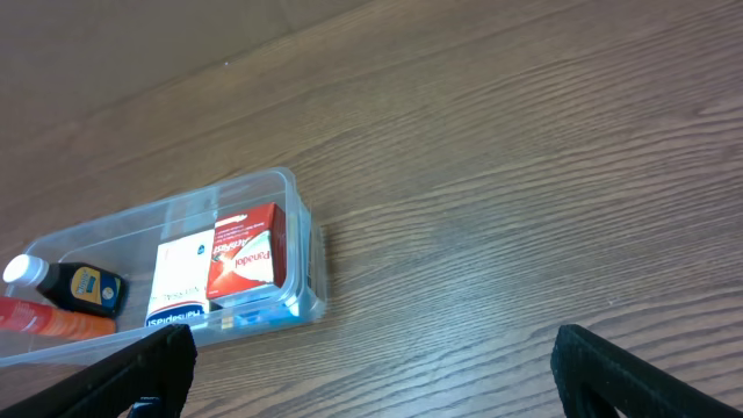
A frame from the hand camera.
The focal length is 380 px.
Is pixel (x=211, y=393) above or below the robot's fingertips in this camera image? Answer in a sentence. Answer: In the camera image, pixel (x=211, y=393) is below the robot's fingertips.
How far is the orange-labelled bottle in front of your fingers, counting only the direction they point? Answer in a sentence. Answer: Looking down the gripper's axis, the fingertips are behind the orange-labelled bottle by 210 mm.
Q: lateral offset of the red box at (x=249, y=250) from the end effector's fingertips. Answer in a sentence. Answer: The arm's lateral step to align the jaws with the red box is 114 mm to the left.
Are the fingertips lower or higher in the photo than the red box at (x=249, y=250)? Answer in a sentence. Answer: The fingertips are lower in the photo.
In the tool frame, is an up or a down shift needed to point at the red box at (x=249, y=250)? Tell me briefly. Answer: Shift down.
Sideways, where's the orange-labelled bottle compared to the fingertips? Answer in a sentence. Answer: Laterally, the orange-labelled bottle lies away from the gripper tips by 331 mm to the left.
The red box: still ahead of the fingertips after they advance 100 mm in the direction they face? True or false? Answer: True.
